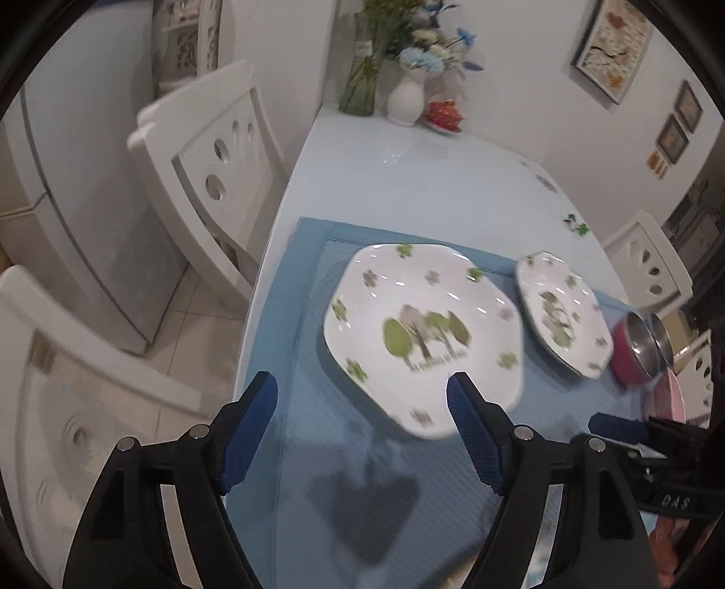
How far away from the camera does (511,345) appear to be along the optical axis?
233 millimetres

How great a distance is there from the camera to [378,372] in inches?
8.44

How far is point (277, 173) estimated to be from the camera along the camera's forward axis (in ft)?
1.588

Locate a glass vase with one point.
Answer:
(363,76)

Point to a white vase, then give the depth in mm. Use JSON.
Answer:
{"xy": [408, 99], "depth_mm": 525}

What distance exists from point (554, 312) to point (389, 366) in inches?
9.89

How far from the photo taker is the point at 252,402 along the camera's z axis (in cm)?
8.6

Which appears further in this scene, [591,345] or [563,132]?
[563,132]

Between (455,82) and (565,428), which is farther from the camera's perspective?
(455,82)

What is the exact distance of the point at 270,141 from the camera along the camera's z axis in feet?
1.464

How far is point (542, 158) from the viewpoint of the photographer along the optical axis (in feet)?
2.316

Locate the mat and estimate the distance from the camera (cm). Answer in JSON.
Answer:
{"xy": [299, 363], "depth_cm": 21.4}

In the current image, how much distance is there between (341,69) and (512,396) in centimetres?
73.4

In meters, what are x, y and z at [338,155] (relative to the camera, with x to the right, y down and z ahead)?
(-0.037, -0.254, 0.432)

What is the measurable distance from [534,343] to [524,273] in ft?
0.287

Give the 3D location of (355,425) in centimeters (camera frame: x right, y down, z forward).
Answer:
(-0.3, 9.3, 19.5)

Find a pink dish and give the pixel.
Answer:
(670, 399)

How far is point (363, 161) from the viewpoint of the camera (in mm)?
434

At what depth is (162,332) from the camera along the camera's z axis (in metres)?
0.887

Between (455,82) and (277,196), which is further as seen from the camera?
(455,82)

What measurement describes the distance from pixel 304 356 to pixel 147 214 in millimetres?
859
